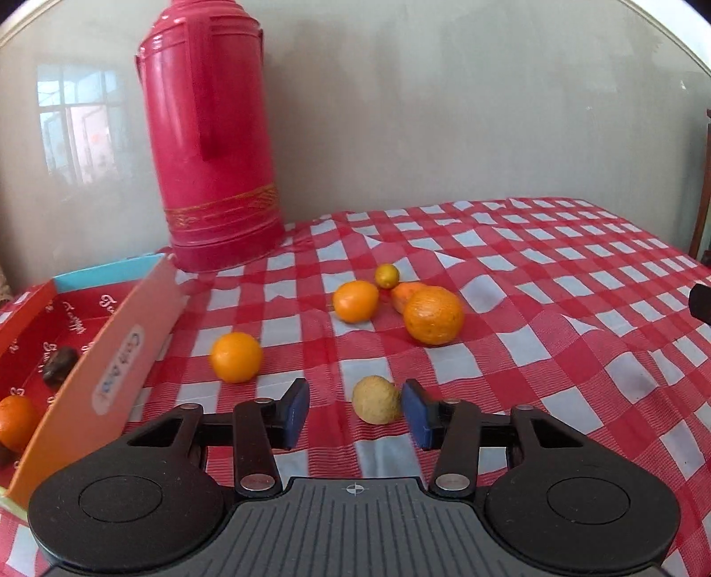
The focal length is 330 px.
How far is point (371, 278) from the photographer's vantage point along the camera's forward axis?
313mm

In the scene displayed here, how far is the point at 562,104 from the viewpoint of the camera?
457 mm

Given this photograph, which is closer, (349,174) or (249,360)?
(249,360)

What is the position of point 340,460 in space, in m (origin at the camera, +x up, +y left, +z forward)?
(-0.078, 0.007, 0.155)

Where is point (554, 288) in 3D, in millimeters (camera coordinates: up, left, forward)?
(18, -189, 274)

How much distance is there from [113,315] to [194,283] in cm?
16.1

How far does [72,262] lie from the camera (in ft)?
1.446

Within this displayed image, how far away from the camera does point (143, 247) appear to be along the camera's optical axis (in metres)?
0.465

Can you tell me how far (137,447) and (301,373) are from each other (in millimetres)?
149

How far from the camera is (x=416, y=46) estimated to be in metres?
0.387

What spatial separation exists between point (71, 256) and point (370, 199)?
0.553 m

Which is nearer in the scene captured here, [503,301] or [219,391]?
[219,391]

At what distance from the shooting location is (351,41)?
37.2 cm

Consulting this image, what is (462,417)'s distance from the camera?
90 millimetres

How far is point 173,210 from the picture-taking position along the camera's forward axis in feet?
1.068

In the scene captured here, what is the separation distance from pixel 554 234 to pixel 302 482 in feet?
1.483

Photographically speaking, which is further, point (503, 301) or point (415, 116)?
point (415, 116)

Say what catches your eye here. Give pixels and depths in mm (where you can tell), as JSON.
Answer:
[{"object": "red box", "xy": [120, 350], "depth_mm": 178}, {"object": "dark fruit", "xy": [60, 364]}, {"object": "small pale yellow fruit", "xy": [376, 400], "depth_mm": 166}, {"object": "tall red thermos", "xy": [209, 133], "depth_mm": 274}]
